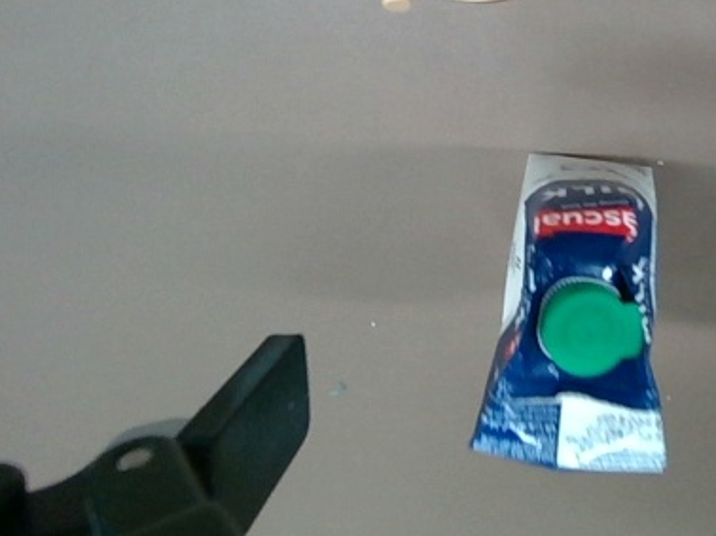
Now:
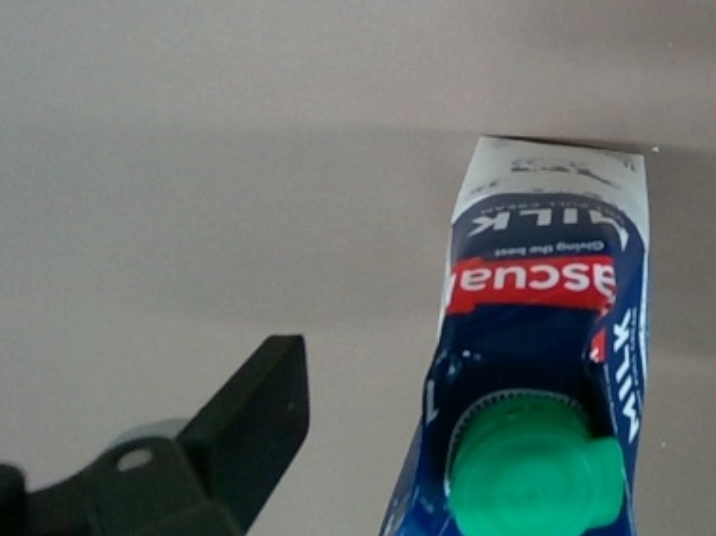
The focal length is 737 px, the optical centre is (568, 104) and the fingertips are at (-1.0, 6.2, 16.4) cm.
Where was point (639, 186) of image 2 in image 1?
[650, 187]
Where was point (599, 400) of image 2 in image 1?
[628, 287]
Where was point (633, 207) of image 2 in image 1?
[644, 199]
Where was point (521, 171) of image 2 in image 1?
[568, 169]
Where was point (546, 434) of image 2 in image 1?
[597, 299]
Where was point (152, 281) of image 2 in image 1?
[274, 265]
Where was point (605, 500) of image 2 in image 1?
[631, 341]
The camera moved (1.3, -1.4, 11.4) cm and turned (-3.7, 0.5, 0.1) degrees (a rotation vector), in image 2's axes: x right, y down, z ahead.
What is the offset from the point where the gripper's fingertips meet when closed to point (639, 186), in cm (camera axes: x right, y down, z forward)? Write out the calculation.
Match in image 1: (650, 187)
Lens distortion: small
With the camera's turn undone = (650, 187) rotated by (3.7, -0.5, -0.1) degrees = (643, 139)
Parallax in y = 139 - 186 = -47 px
Pixels from centre = 139 - 104 = 35 px
Depth = (focal length · move down - pixels from centre · move ahead) / parallax = (737 · (-1.4) - 35 · 11.4) / (-47) = (-1031.8 - 399) / (-47) = -1430.8 / (-47) = 30.4 cm
Right of the camera = (x - centre x) · depth / focal length = (639 - 568) · 30.4 / 737 = 2.9 cm
Down from the camera = (y - centre y) · depth / focal length = (186 - 104) · 30.4 / 737 = 3.4 cm
From the fingertips = (right, down, depth) - fingertips = (2.9, 3.4, 30.4) - (-1.0, 6.2, 16.4) = (3.9, -2.8, 14.0) cm
Is that point where the fingertips would close? no
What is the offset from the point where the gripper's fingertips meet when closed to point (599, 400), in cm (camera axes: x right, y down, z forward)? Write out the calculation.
Match in image 1: (628, 287)
Lens distortion: small
With the camera's turn undone = (628, 287) rotated by (3.7, -0.5, -0.1) degrees = (621, 237)
Parallax in y = 237 - 400 = -163 px
Pixels from centre = 237 - 104 = 133 px
Depth = (focal length · move down - pixels from centre · move ahead) / parallax = (737 · (-1.4) - 133 · 11.4) / (-163) = (-1031.8 - 1516.2) / (-163) = -2548 / (-163) = 15.6 cm
Right of the camera = (x - centre x) · depth / focal length = (599 - 568) · 15.6 / 737 = 0.7 cm
Down from the camera = (y - centre y) · depth / focal length = (400 - 104) · 15.6 / 737 = 6.3 cm
From the fingertips = (right, down, depth) - fingertips = (0.7, 6.3, 15.6) - (-1.0, 6.2, 16.4) = (1.7, 0.1, -0.8) cm
Is that point where the fingertips would close? yes
